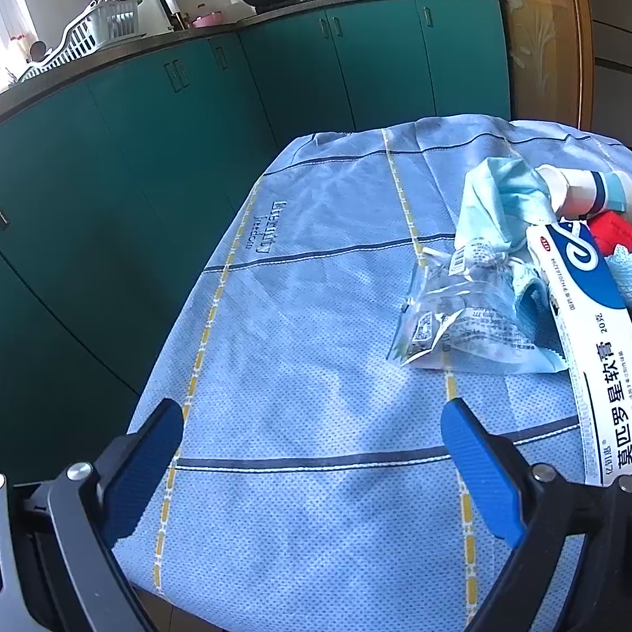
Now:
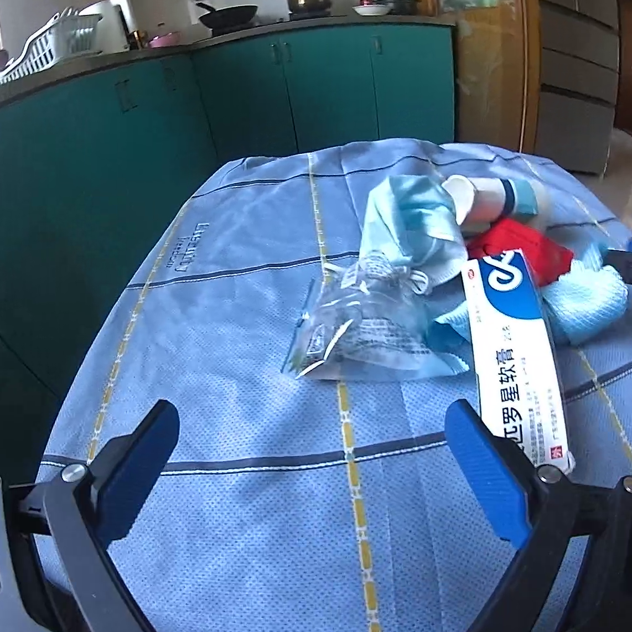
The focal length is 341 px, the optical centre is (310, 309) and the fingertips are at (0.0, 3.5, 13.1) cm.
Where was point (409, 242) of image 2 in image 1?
[509, 227]
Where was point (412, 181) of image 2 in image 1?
[509, 165]
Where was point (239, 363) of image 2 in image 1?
[339, 352]
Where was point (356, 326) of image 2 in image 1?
[464, 316]
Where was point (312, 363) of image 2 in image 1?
[418, 352]
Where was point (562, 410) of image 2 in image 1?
out of view
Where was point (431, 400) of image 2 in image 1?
[532, 394]
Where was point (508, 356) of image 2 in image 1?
[608, 351]
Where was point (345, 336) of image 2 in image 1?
[452, 325]
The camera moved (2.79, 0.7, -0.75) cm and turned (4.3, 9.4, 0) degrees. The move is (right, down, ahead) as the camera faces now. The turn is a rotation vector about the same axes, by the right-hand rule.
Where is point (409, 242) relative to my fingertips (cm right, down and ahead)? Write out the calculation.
In image 1: (509, 227)
Lens distortion: too large to triangulate
Depth ≈ 20.8 cm
Right of the camera ≈ 6.3 cm
Down from the camera ≈ -4.3 cm
From the fingertips = (right, down, depth) - fingertips = (6.3, -4.3, 20.8) - (0.0, 3.5, 13.1) = (6.3, -7.8, 7.7) cm
If I closed now, would that point be between the fingertips? no
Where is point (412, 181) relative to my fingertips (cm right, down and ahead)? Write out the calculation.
In image 1: (509, 165)
Lens distortion: too large to triangulate
Depth ≈ 20.6 cm
Right of the camera ≈ 6.7 cm
Down from the camera ≈ -8.4 cm
From the fingertips = (right, down, depth) - fingertips = (6.7, -8.4, 20.6) - (0.0, 3.5, 13.1) = (6.7, -11.9, 7.5) cm
If I closed now, would that point be between the fingertips? no
